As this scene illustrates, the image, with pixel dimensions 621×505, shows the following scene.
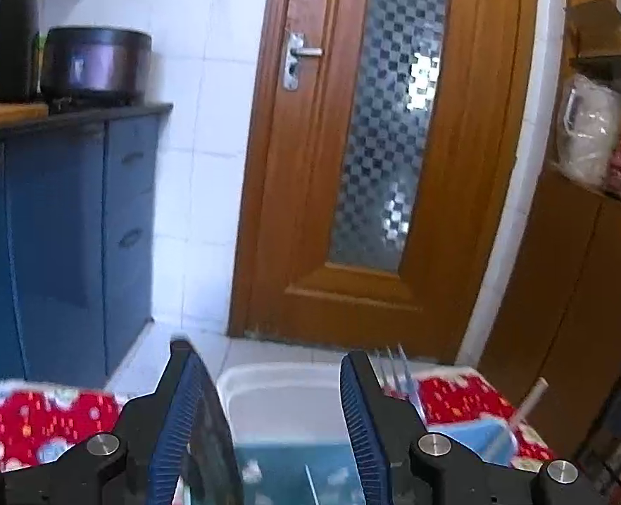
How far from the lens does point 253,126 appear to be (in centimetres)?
129.8

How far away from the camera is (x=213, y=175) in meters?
1.364

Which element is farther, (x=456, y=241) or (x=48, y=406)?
(x=456, y=241)

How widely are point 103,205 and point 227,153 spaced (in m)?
0.483

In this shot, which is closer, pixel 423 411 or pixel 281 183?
pixel 423 411

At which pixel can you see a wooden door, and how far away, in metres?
(388, 77), 1.262 metres

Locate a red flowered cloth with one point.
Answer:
(57, 421)

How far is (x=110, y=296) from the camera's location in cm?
110.8

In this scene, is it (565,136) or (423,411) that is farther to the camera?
(565,136)

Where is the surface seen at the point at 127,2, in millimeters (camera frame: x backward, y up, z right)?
(-1146, 812, -576)

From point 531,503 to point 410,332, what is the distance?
1.541m

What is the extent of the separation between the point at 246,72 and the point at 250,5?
22.0 cm

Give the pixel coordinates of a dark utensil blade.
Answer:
(212, 449)

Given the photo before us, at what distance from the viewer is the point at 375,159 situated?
1352 mm

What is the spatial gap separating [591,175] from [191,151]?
3.996 ft

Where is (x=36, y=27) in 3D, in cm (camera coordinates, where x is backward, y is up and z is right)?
(-73.5, 50.9, -60.2)

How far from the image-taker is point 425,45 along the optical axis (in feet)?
4.016

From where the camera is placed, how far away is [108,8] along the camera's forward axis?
45.22 inches

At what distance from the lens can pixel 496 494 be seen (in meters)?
0.068

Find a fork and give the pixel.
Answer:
(395, 371)

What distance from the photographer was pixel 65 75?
92.4 cm
